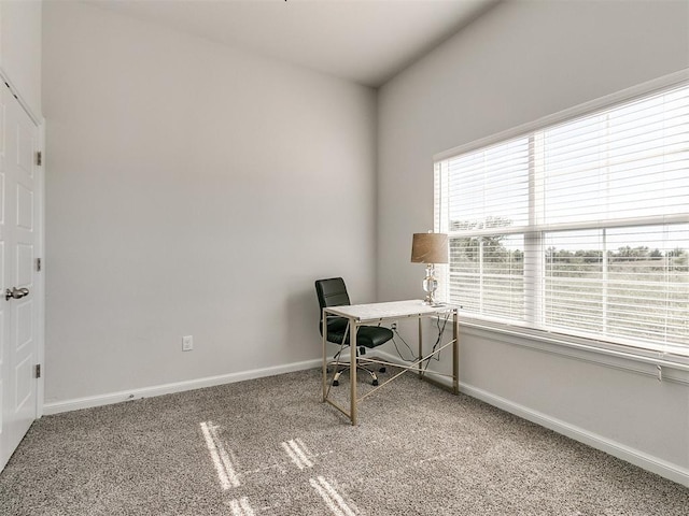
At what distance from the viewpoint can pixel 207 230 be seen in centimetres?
306

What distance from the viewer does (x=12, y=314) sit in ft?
6.54

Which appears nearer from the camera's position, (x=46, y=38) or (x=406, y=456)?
(x=406, y=456)

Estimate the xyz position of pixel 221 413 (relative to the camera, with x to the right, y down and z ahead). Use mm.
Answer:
(-886, 1118, 2547)

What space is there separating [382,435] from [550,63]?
8.66 feet

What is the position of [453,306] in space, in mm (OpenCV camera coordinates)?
(870, 390, 2822)

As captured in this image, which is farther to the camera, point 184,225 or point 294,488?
point 184,225

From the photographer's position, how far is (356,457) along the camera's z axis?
200cm

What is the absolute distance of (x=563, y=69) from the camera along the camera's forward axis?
88.4 inches

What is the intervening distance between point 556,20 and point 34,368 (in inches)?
162

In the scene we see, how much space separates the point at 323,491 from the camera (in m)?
1.70

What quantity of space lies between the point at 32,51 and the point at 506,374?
3.92 meters

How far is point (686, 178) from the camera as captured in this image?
69.4 inches

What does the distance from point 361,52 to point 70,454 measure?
12.1ft

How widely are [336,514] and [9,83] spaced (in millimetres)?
2741

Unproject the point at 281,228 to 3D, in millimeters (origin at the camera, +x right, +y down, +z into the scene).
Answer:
(-608, -286, 3422)

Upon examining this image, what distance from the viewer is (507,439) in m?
2.19

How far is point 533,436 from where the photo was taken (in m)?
2.21

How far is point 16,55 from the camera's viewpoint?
2.03 m

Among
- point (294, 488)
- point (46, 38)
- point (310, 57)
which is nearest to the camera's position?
point (294, 488)

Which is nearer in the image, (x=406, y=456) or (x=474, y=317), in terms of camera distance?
(x=406, y=456)

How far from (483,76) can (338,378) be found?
282 cm

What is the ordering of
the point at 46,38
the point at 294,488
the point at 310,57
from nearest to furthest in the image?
the point at 294,488
the point at 46,38
the point at 310,57
